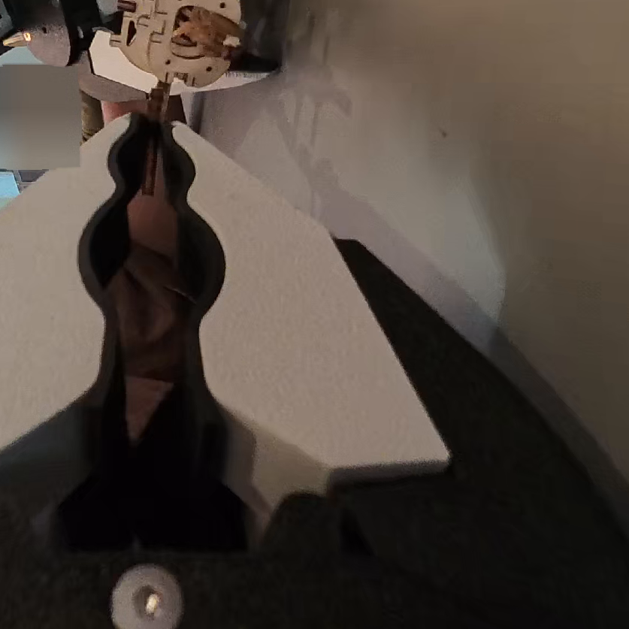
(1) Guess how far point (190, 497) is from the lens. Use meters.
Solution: 0.237 meters
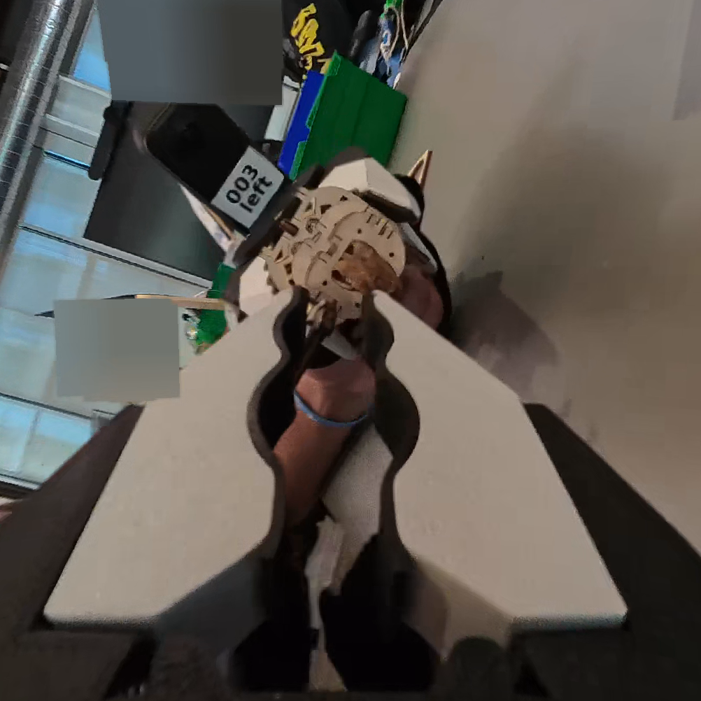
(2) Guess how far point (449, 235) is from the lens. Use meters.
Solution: 0.400 meters
